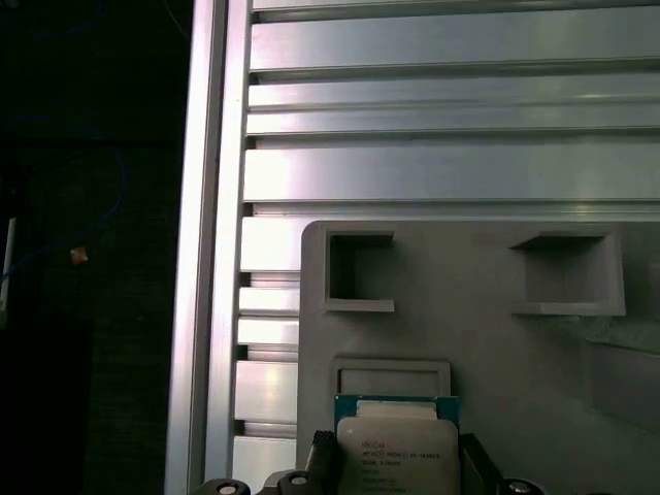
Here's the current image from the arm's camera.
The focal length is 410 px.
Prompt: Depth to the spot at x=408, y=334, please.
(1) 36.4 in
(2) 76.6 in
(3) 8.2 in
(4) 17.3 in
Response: 3

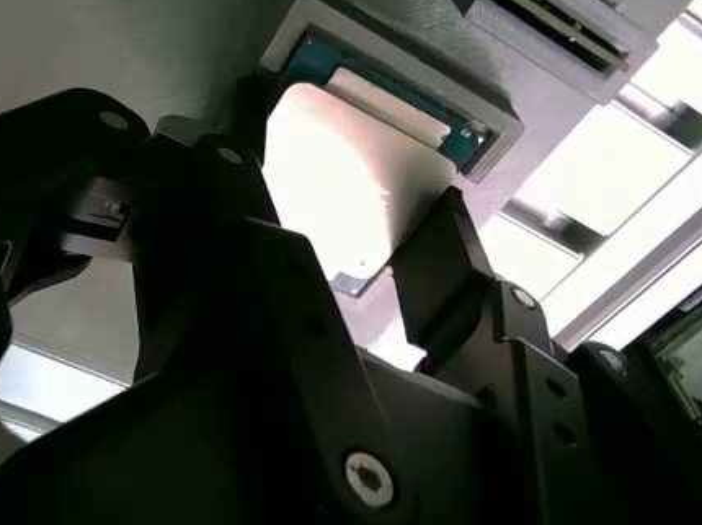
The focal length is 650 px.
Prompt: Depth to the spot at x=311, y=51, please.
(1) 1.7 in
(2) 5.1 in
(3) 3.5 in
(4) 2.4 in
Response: 2

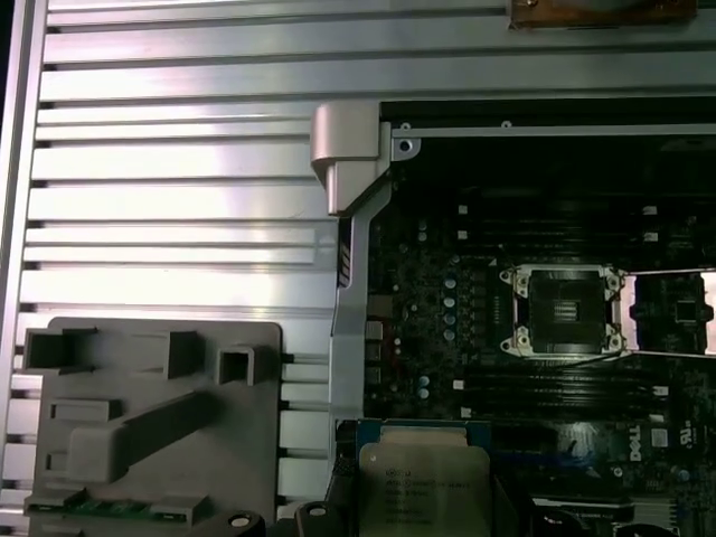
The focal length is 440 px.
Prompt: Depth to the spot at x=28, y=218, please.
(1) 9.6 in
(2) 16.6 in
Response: 2

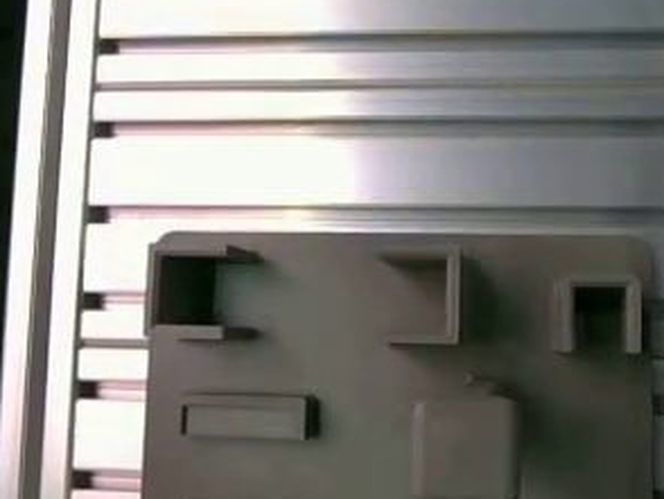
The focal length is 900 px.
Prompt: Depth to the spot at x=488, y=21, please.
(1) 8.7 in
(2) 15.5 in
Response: 2

